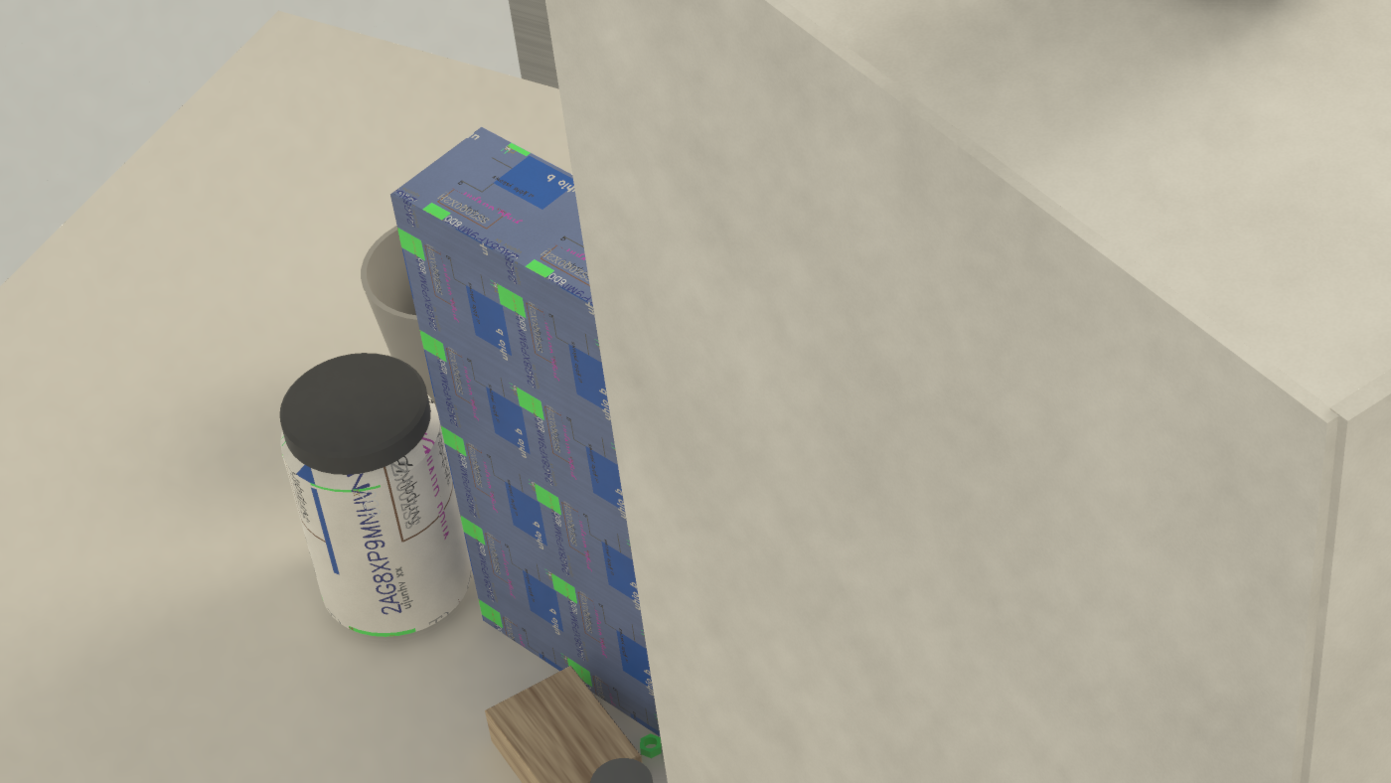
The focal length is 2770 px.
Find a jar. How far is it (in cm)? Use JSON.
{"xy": [375, 494], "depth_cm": 129.3}
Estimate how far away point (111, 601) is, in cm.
140.4
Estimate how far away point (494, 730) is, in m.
1.301
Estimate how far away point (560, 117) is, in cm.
165.0
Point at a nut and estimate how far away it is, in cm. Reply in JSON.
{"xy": [648, 741], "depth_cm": 130.6}
